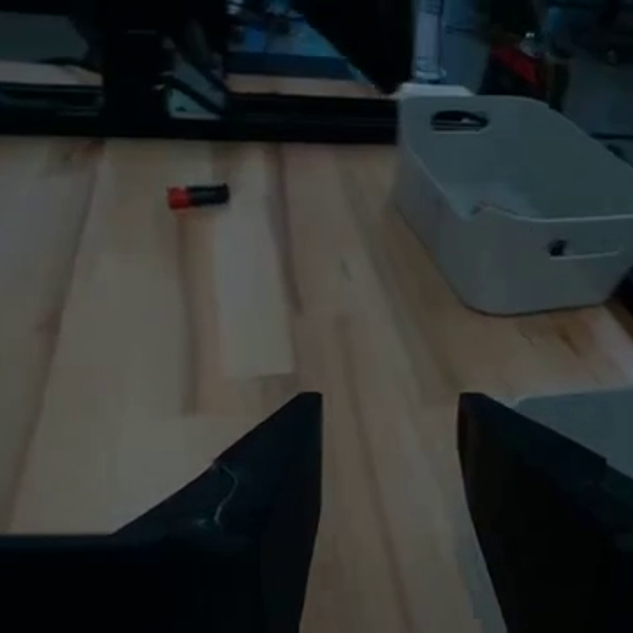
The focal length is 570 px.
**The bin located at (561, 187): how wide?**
around 8.3 inches

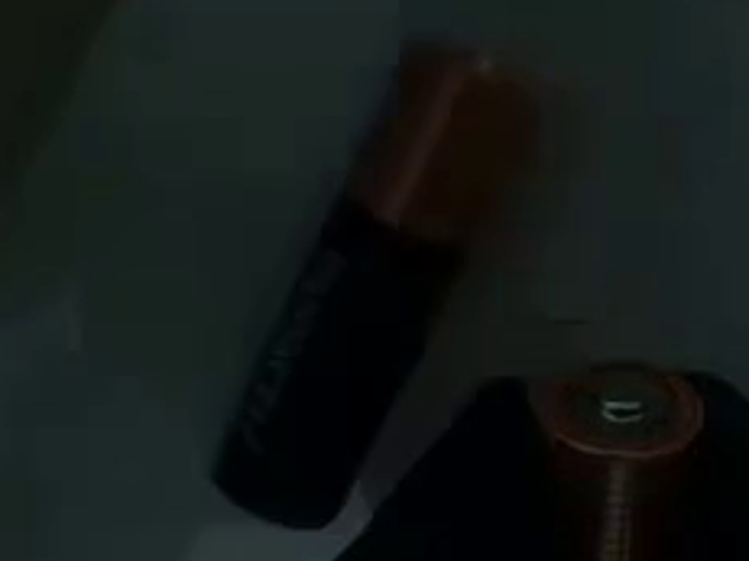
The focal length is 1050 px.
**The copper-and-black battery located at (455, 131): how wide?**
around 0.5 inches

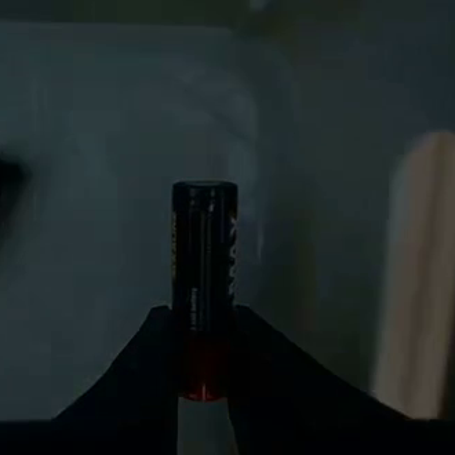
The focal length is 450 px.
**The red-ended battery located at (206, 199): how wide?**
around 0.5 inches

